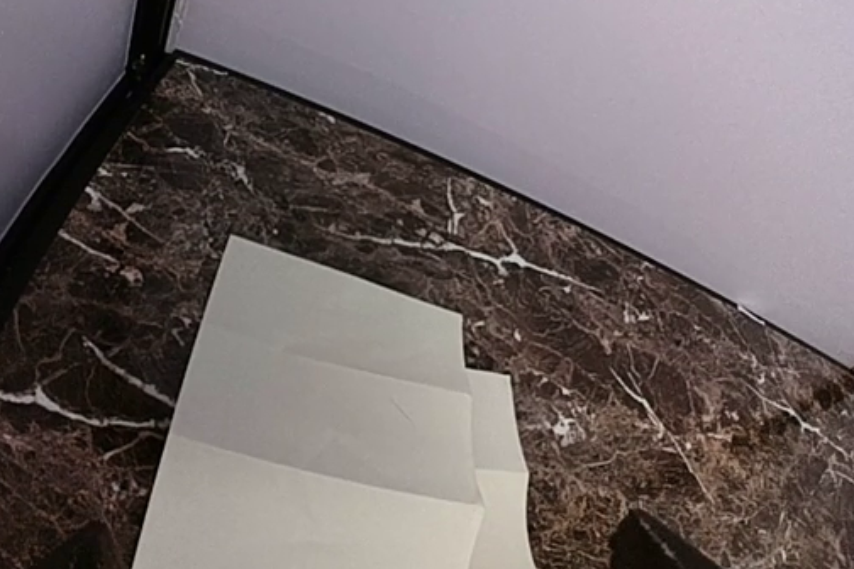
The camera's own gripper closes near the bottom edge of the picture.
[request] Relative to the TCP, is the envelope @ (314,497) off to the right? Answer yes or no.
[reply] No.
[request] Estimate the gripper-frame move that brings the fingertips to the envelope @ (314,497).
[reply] Left: 0.027 m, down: 0.174 m and forward: 0.170 m.
